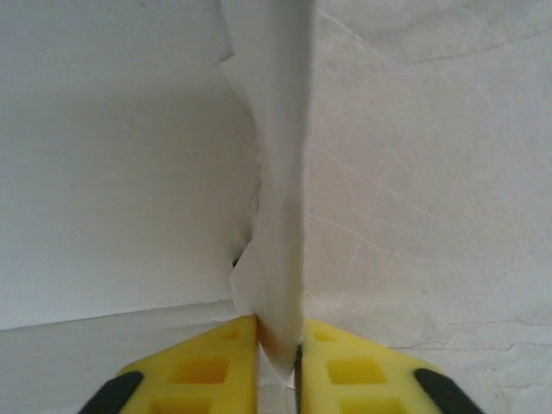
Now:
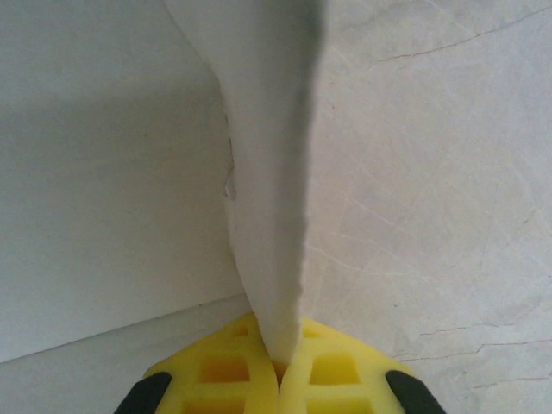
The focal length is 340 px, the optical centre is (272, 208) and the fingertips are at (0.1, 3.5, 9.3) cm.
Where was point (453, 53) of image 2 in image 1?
[485, 57]
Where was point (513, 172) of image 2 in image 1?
[546, 170]
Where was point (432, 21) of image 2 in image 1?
[466, 27]
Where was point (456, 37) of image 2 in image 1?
[489, 42]
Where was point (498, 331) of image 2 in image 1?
[532, 330]
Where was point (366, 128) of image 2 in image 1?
[401, 121]
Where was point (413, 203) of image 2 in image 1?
[444, 194]
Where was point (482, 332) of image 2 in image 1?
[514, 329]
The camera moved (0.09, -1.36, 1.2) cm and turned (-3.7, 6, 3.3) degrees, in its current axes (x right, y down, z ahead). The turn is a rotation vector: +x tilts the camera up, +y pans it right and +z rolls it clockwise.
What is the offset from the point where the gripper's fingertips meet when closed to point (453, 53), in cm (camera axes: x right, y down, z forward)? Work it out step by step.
Match in image 1: (485, 57)
Lens distortion: small
Without the rotation = (485, 57) rotated by (3.7, -6, -3.3) degrees = (435, 29)
Shift in y = 29 - 53 = -24 px
Pixels from centre = 29 - 208 = -179 px
Depth = (focal length · move down - pixels from centre · move ahead) / shift = (340 · (-1.36) - (-179) · 1.2) / (-24) = (-462.4 - (-214.8)) / (-24) = -247.6 / (-24) = 10.3 cm
Right of the camera = (x - centre x) · depth / focal length = (453 - 272) · 10.3 / 340 = 5.5 cm
Down from the camera = (y - centre y) · depth / focal length = (53 - 208) · 10.3 / 340 = -4.7 cm
From the fingertips = (right, down, depth) - fingertips = (5.5, -4.7, 10.3) - (0.1, 3.5, 9.3) = (5.4, -8.2, 1.0) cm
Would the fingertips close on that exact spot? no
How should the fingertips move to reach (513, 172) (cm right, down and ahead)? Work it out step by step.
Match in image 1: (546, 170)
Lens distortion: small
Without the rotation = (546, 170) rotated by (3.7, -6, -3.3) degrees = (491, 137)
Shift in y = 137 - 172 = -35 px
Pixels from centre = 137 - 208 = -71 px
Depth = (focal length · move down - pixels from centre · move ahead) / shift = (340 · (-1.36) - (-71) · 1.2) / (-35) = (-462.4 - (-85.2)) / (-35) = -377.2 / (-35) = 10.8 cm
Right of the camera ≈ 7.8 cm
Down from the camera ≈ -1.1 cm
From the fingertips = (right, down, depth) - fingertips = (7.8, -1.1, 10.8) - (0.1, 3.5, 9.3) = (7.7, -4.6, 1.5) cm
Would the fingertips close on that exact spot? no
